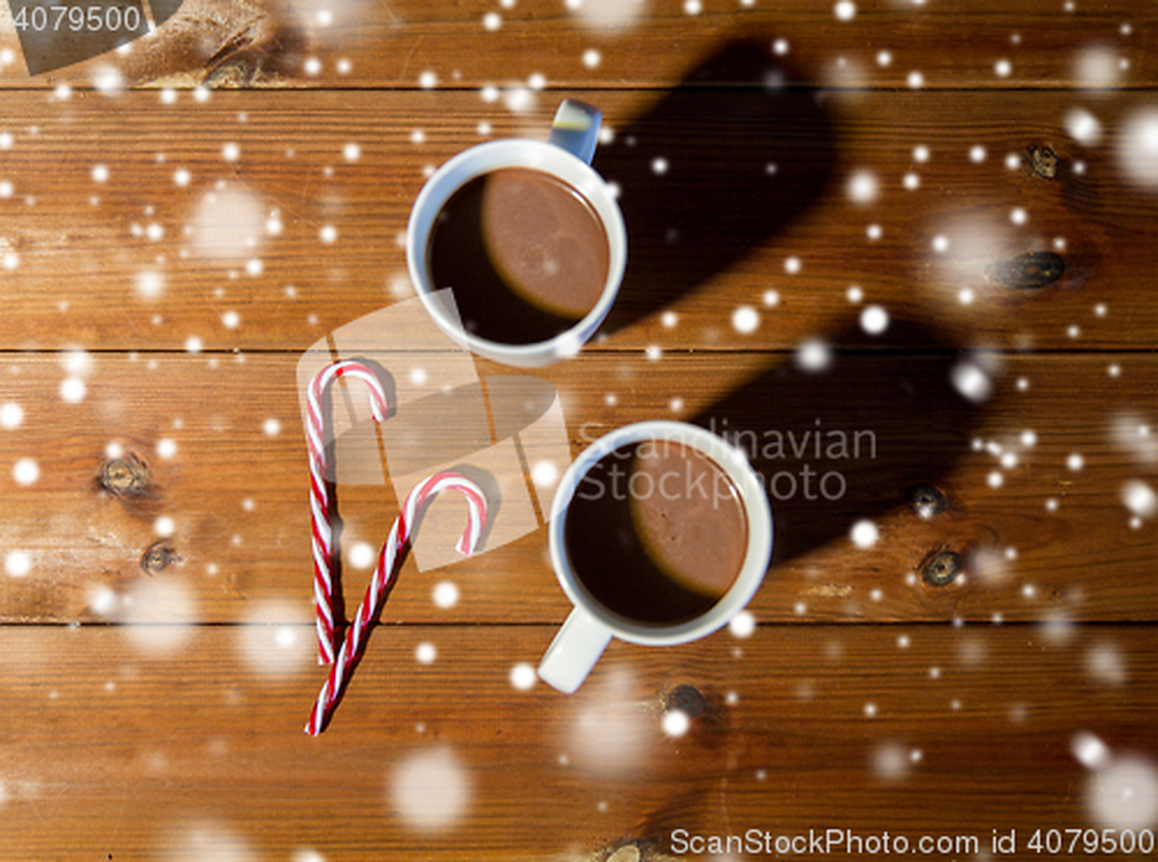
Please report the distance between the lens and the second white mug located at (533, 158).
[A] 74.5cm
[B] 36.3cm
[B]
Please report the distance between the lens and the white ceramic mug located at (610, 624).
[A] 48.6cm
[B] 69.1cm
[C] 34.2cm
[C]
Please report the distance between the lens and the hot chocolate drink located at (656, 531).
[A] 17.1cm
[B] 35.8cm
[B]
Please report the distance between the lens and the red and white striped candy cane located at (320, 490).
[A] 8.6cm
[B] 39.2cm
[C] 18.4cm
[B]
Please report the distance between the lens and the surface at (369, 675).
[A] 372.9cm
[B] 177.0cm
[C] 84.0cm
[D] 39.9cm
[D]
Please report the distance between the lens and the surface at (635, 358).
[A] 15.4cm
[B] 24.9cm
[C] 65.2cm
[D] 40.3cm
[D]
